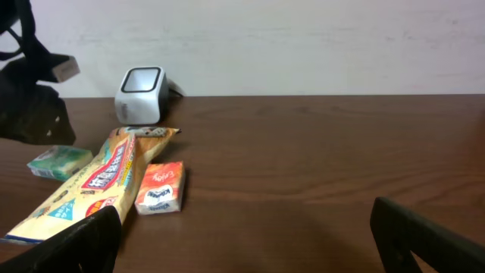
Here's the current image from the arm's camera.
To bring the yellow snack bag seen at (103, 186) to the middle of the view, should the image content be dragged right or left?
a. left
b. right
b.
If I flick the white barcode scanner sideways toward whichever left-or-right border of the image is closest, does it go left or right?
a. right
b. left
b.
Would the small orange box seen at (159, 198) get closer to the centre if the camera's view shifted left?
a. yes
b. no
a.
